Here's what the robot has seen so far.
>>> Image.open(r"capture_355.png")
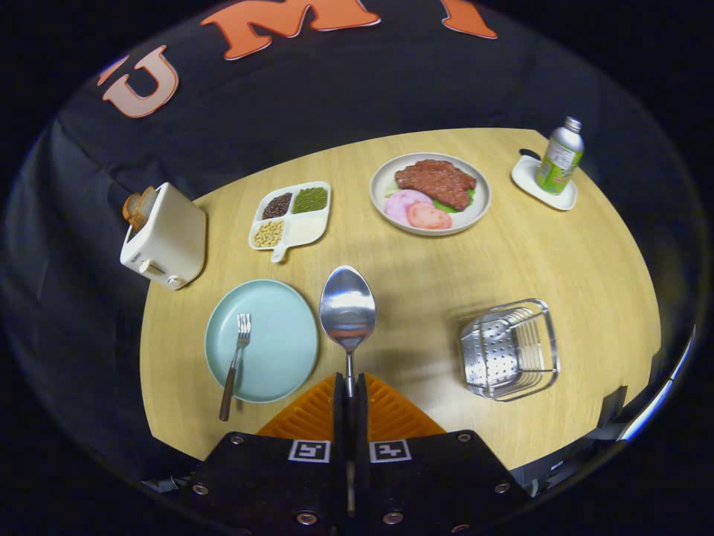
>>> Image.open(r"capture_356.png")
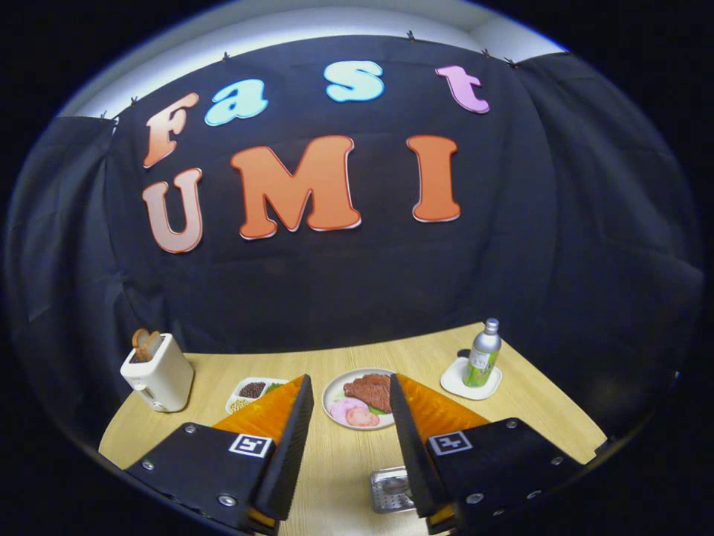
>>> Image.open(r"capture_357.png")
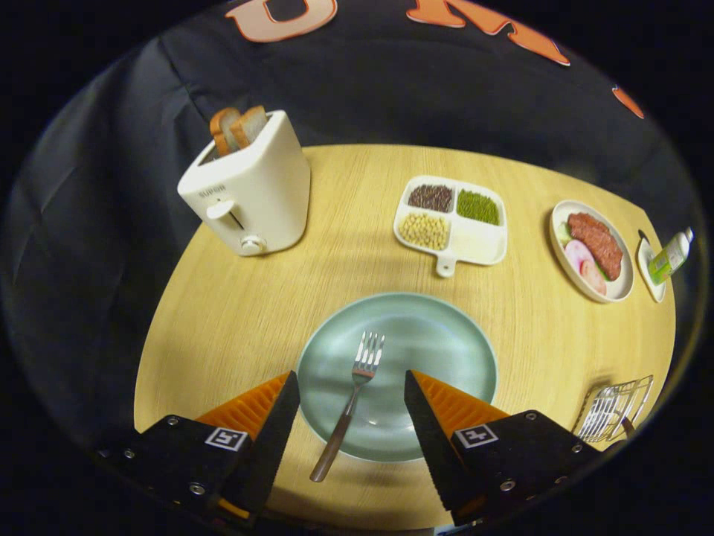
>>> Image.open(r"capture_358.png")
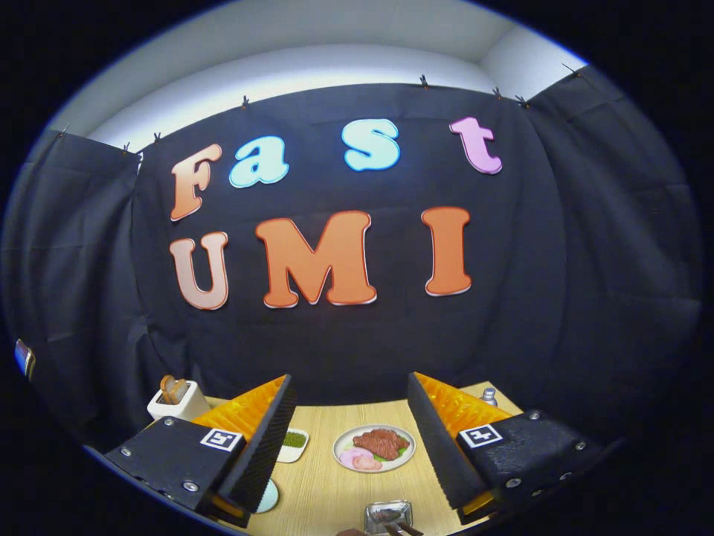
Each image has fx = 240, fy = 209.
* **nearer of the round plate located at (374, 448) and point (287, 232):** The round plate located at (374, 448)
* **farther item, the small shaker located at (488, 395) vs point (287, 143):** Point (287, 143)
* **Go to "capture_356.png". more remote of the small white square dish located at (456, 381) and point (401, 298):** Point (401, 298)
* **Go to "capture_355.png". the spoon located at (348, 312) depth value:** 157 millimeters
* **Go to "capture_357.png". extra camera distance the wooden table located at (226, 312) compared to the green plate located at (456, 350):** 79 millimeters
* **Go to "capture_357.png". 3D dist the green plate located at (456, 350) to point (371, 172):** 382 millimeters
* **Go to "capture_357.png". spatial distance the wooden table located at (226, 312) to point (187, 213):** 572 millimeters
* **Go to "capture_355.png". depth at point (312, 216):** 428 millimeters
